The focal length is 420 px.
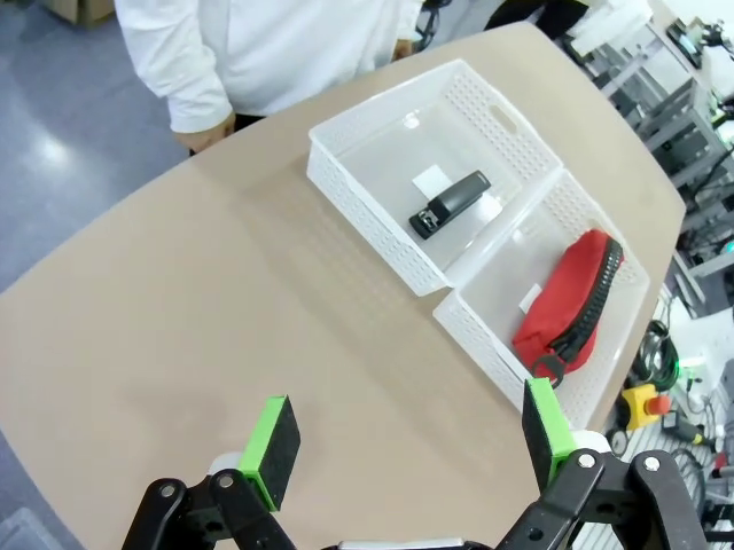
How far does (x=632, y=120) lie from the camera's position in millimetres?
2438

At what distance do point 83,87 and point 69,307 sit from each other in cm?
163.2

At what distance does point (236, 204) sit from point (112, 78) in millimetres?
1606

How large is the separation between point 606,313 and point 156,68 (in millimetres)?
675

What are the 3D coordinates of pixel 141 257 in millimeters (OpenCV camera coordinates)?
(-226, -24, 373)

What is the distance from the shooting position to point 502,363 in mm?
412

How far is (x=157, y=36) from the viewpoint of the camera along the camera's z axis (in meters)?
0.358

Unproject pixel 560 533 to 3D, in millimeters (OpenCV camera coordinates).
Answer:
(40, 52, 69)

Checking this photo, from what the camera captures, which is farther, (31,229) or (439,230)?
(31,229)

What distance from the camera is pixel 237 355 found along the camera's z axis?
0.377 meters

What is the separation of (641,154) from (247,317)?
0.902 metres

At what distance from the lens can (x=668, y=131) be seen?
5.983 feet

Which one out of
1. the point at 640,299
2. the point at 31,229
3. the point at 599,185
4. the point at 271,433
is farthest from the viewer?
the point at 31,229

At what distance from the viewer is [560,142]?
662mm

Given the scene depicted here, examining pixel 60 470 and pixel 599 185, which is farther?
pixel 599 185

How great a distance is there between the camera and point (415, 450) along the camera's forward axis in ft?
1.317

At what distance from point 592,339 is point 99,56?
2106 mm

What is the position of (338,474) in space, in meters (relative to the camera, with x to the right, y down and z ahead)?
(-0.028, 0.186, 0.369)

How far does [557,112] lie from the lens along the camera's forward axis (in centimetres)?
69.5

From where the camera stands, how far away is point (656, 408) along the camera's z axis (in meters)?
0.607

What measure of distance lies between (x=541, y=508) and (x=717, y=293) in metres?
3.377

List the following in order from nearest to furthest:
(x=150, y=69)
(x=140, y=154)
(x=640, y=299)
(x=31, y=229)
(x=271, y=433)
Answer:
(x=271, y=433) < (x=150, y=69) < (x=640, y=299) < (x=31, y=229) < (x=140, y=154)

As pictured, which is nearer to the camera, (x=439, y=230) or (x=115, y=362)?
(x=115, y=362)
